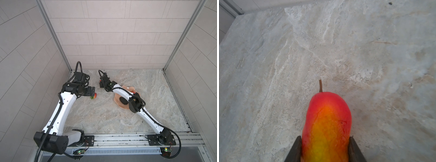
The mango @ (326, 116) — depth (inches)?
3.1
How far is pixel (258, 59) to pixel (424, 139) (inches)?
11.3
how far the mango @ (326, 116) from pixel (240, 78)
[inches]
9.2
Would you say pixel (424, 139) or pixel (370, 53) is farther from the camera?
pixel (370, 53)
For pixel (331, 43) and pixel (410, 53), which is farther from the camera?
pixel (331, 43)
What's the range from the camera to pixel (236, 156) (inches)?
6.0
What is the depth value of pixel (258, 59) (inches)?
8.6
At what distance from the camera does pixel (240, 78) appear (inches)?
8.6
